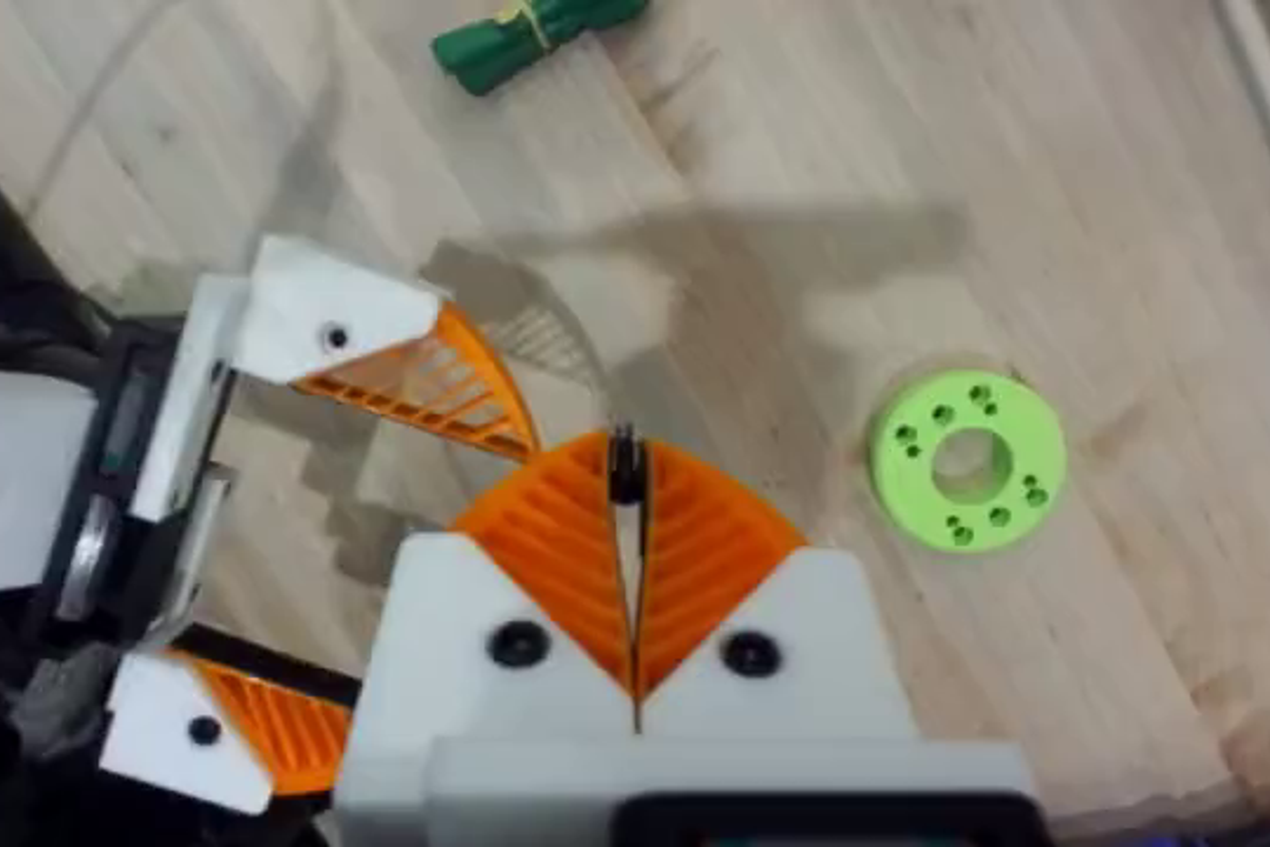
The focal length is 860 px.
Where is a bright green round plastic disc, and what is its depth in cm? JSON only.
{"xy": [970, 514], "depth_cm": 40.9}
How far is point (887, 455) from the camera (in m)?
0.407
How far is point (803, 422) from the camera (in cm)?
42.6
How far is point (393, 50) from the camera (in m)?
0.402
